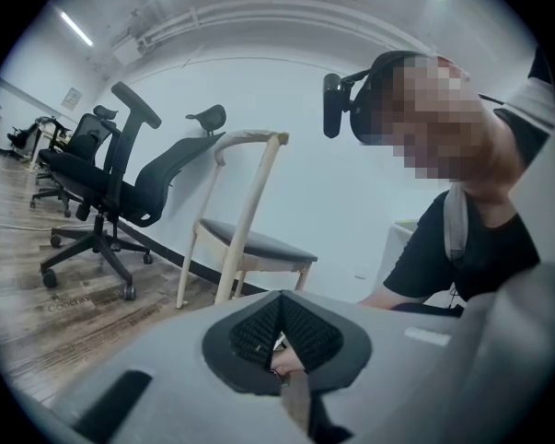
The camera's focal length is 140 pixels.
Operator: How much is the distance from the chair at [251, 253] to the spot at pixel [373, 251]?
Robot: 894 millimetres
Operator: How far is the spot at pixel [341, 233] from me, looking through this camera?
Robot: 842 millimetres
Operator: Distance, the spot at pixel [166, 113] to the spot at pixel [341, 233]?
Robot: 1949 millimetres
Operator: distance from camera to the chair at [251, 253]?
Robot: 292 millimetres
